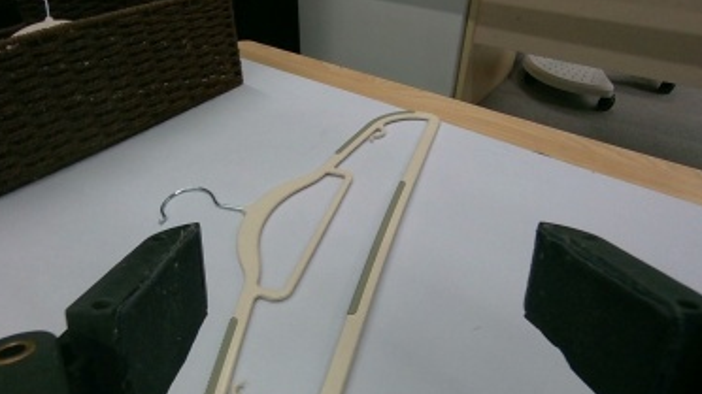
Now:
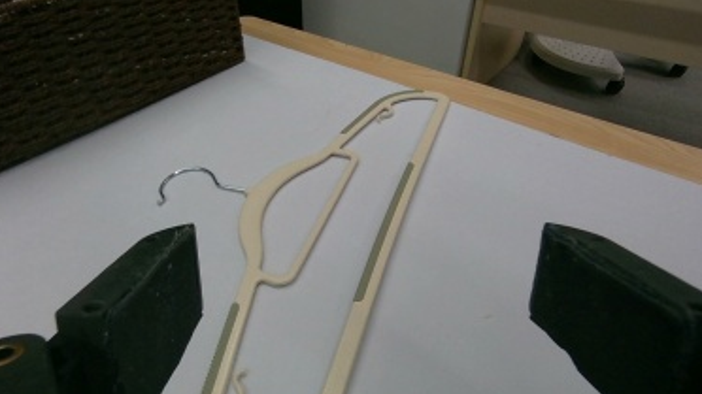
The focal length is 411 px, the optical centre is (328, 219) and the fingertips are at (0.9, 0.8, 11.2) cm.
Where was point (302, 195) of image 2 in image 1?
[298, 212]
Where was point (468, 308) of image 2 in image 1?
[460, 318]
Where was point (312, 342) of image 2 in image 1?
[307, 354]
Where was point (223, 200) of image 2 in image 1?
[222, 219]
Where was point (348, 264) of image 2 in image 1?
[342, 279]
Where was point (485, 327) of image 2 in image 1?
[477, 335]
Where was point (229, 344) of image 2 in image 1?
[228, 358]
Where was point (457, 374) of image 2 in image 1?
[449, 381]
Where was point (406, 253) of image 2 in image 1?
[398, 268]
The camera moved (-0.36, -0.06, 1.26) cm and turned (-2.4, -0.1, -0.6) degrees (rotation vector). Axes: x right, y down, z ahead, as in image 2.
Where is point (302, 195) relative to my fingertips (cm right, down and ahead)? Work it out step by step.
Match in image 1: (298, 212)
Lens distortion: small
Without the rotation = (298, 212) rotated by (2.4, 0.1, 0.6) degrees = (299, 194)
Disparity in x = 299 - 302 = -3 px, too small to triangulate
Depth by eye ≈ 33.5 cm
Right of the camera = (x - centre x) · depth / focal length = (302 - 328) · 33.5 / 411 = -2.1 cm
Down from the camera = (y - centre y) · depth / focal length = (195 - 219) · 33.5 / 411 = -2.0 cm
Offset = (right, down, depth) - fingertips = (-2.1, -2.0, 33.5) - (0.9, 0.8, 11.2) = (-3.0, -2.8, 22.3) cm
Between the fingers? no
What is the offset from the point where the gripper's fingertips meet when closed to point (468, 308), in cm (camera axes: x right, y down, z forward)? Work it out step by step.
Match in image 1: (460, 318)
Lens distortion: small, but the point shifts too little to triangulate reliably
Depth by eye ≈ 25.4 cm
Right of the camera = (x - centre x) · depth / focal length = (468 - 328) · 25.4 / 411 = 8.7 cm
Down from the camera = (y - centre y) · depth / focal length = (308 - 219) · 25.4 / 411 = 5.5 cm
Offset = (right, down, depth) - fingertips = (8.7, 5.5, 25.4) - (0.9, 0.8, 11.2) = (7.8, 4.7, 14.2) cm
Between the fingers? no
